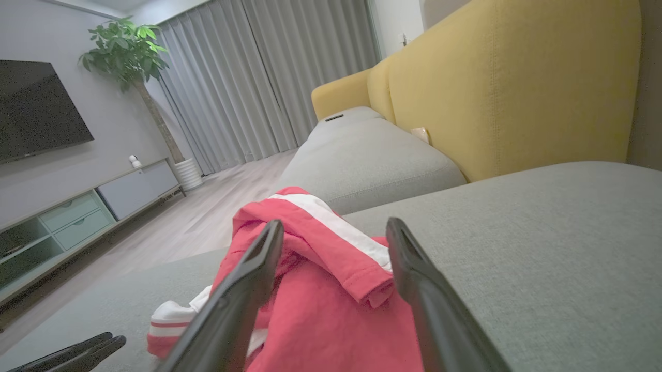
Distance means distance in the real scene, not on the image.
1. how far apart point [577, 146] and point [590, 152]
0.035 meters.
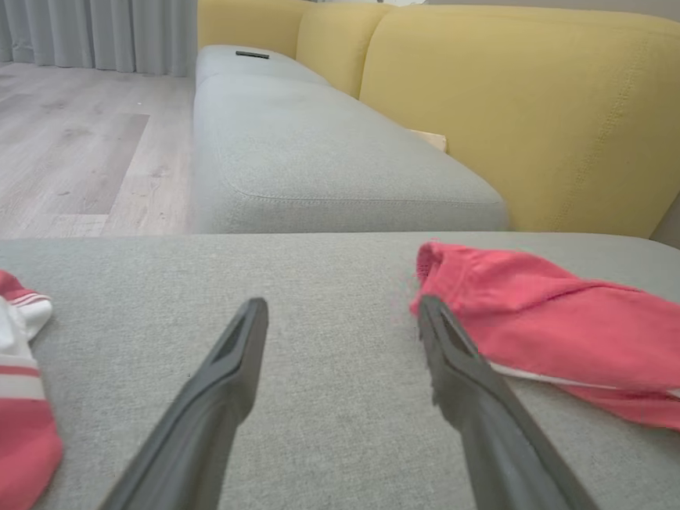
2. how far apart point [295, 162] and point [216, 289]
0.402 meters.
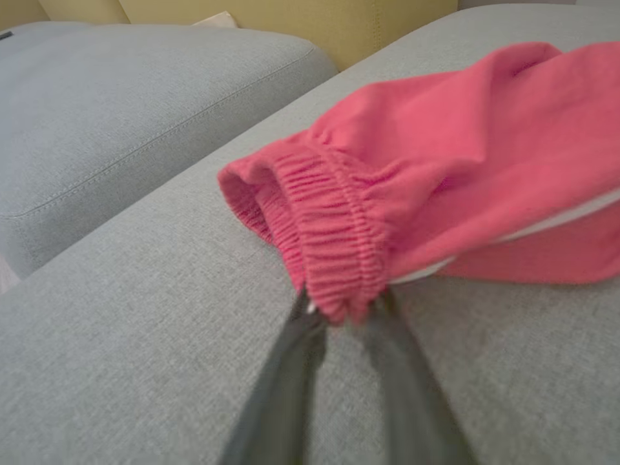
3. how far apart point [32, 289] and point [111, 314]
0.077 meters.
